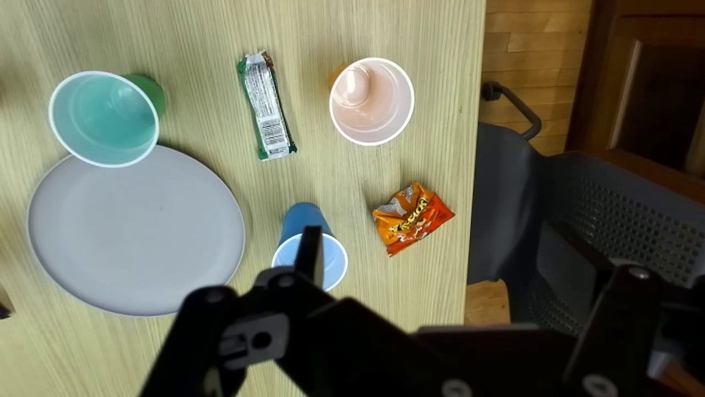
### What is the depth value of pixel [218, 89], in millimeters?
509 millimeters.

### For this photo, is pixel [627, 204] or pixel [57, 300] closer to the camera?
Pixel [57, 300].

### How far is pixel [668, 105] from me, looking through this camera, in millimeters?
1143 millimeters.

